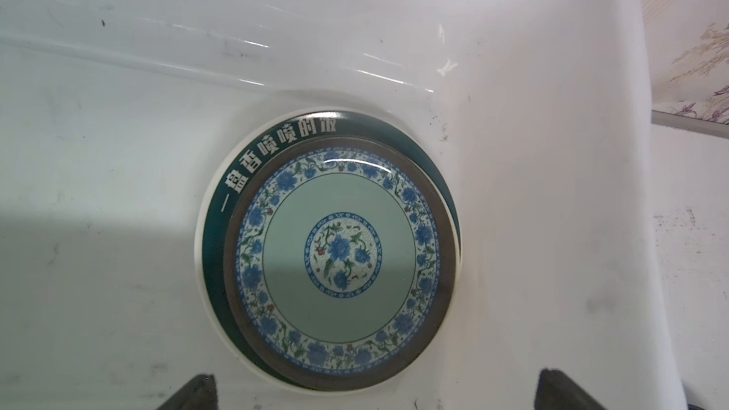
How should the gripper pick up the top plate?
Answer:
Grip it gently by the rim and keep it level
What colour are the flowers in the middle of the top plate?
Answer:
Mostly blue
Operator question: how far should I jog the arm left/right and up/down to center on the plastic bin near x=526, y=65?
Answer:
right: 9.4 centimetres and up: 6.8 centimetres
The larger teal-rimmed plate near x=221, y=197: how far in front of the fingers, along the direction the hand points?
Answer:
12.7 centimetres
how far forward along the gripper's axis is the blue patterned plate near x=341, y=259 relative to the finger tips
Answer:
12.5 centimetres
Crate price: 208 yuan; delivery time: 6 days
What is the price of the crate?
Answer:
208 yuan
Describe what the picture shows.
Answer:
A round plate with a floral pattern rests on a larger dark green plate with Chinese writing, inside a white container.
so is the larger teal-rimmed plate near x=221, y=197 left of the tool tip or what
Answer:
yes
